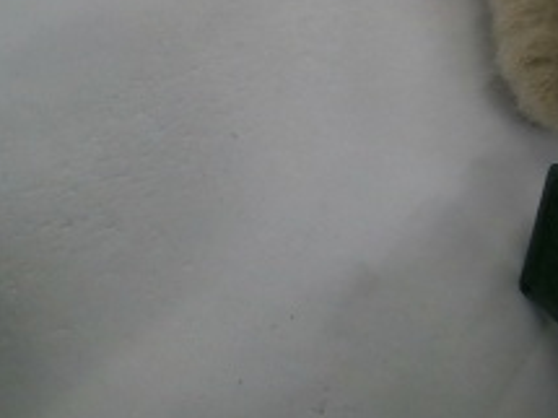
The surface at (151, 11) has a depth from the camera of 0.12 meters.
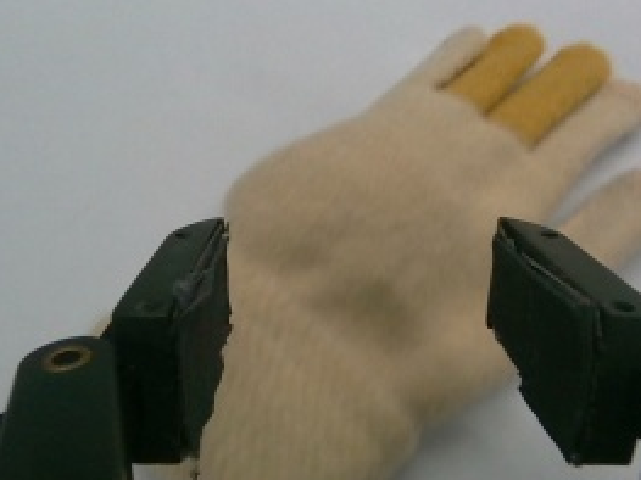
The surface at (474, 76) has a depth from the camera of 0.18 meters.
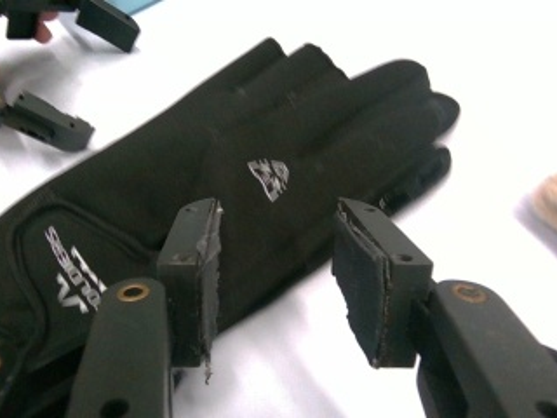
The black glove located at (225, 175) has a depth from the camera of 0.17 meters.
